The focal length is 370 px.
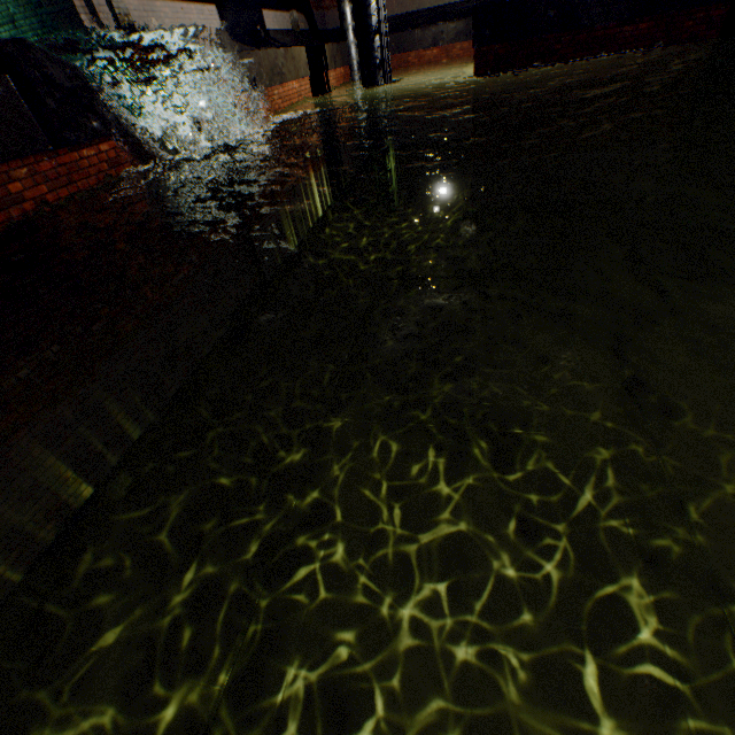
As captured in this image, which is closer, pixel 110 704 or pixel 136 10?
pixel 110 704

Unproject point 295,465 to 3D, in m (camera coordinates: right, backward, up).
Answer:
(-1.13, -5.77, -1.54)

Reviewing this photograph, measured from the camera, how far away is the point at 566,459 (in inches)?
209

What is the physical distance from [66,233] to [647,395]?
8444 mm

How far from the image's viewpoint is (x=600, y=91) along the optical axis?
8.43 metres

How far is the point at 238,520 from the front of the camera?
5.14 m

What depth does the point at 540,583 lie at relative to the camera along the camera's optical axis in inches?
170

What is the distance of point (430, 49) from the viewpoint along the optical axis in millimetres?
16109

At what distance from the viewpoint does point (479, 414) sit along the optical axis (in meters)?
6.14

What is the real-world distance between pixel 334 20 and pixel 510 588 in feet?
78.3

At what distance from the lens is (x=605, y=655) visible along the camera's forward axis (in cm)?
376

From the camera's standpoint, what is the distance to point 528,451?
547cm

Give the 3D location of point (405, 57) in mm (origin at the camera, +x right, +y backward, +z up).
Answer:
(1722, -16453, 13857)

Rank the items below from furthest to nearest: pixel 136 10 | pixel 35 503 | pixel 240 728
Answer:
pixel 136 10, pixel 35 503, pixel 240 728

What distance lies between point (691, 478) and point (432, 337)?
193 inches

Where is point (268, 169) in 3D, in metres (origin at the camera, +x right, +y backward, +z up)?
(-2.42, -8.94, 4.82)

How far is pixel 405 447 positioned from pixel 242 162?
6.91 metres

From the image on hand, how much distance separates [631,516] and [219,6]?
15.4 metres

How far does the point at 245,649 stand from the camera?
4117 mm

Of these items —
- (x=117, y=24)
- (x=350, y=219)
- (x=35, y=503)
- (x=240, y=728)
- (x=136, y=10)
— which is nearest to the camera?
(x=240, y=728)

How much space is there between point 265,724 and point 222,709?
49 centimetres

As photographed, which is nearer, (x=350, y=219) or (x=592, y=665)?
(x=592, y=665)

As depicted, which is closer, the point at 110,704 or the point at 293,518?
the point at 110,704
